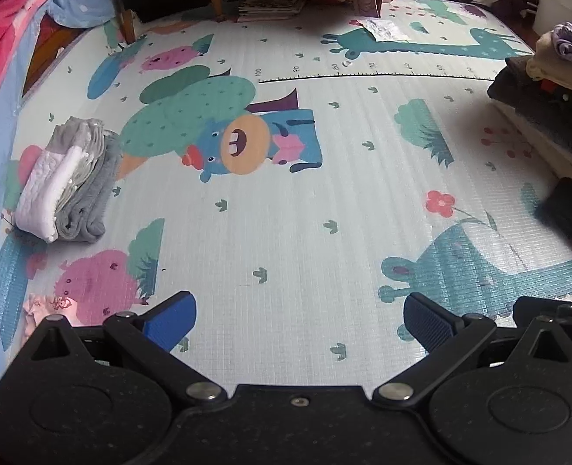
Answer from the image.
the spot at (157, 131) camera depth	681mm.
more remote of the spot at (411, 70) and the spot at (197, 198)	The spot at (411, 70).
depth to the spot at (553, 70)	403mm.
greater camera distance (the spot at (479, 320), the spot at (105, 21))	The spot at (105, 21).
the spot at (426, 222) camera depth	502mm.
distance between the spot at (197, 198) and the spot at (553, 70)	731mm.
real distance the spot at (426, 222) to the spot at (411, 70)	474mm.
